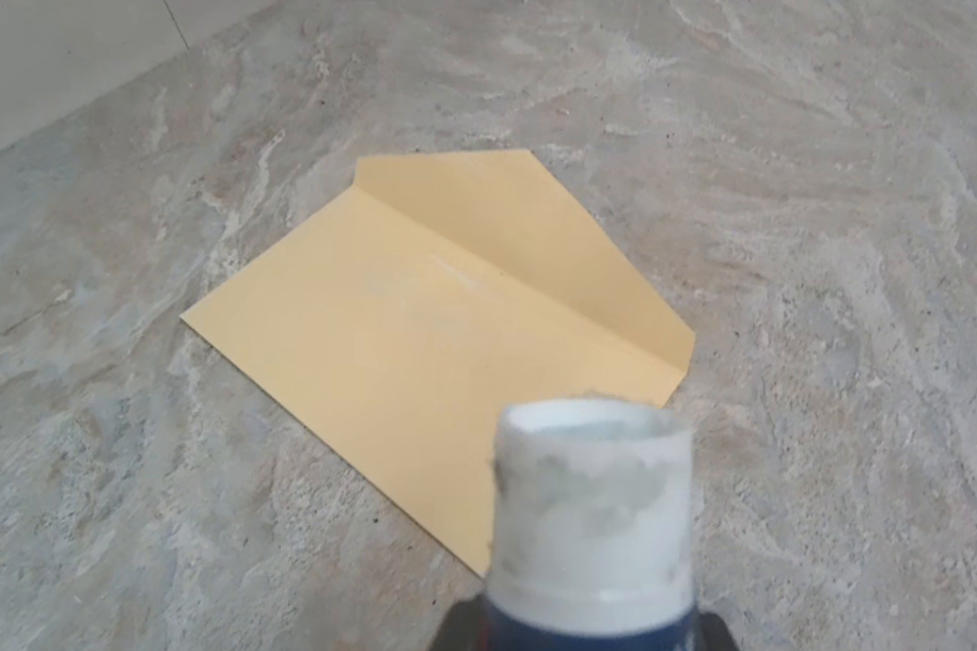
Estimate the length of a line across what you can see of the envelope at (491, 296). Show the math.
Real size: about 14.6 cm
Edges: (330, 446), (584, 210)
Size in the image = sqrt((584 - 330)^2 + (446 - 210)^2) = 347 px
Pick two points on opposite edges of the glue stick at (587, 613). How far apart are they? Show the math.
Real size: about 2.3 cm
Edges: (487, 611), (694, 616)
Size in the image = sqrt((694 - 487)^2 + (616 - 611)^2) = 207 px
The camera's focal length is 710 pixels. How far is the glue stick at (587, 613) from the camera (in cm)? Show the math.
Depth = focal length * real size / size in the image = 710 * 2.3 / 207 = 7.9 cm
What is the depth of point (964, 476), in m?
0.265
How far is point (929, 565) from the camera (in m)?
0.245
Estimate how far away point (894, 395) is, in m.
0.291
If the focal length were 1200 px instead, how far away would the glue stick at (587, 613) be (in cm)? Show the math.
Depth = focal length * real size / size in the image = 1200 * 2.3 / 207 = 13.3 cm
